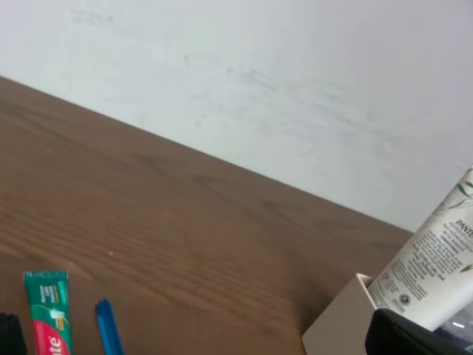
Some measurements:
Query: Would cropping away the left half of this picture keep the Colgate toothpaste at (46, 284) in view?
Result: no
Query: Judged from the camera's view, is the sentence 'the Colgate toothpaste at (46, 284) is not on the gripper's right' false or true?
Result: true
